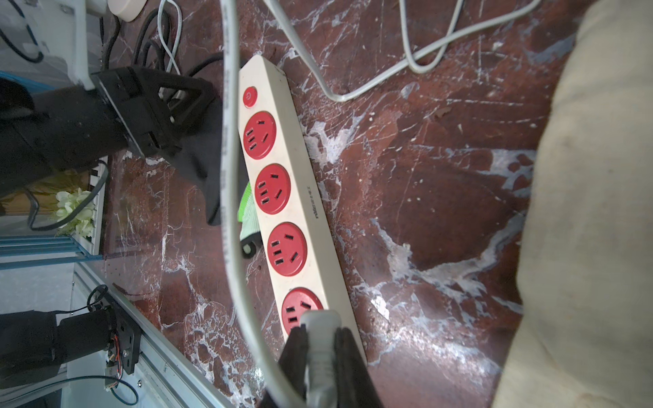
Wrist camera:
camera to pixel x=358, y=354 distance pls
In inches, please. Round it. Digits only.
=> 3
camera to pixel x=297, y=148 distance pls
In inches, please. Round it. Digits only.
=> 7
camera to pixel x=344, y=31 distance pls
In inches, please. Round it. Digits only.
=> 7
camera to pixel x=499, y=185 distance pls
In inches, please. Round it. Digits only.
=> 5
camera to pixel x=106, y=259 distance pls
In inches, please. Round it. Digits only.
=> 18
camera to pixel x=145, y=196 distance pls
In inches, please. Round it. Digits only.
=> 15
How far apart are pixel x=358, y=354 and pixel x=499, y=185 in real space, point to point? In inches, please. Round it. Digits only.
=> 4
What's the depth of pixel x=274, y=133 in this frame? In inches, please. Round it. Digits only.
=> 7
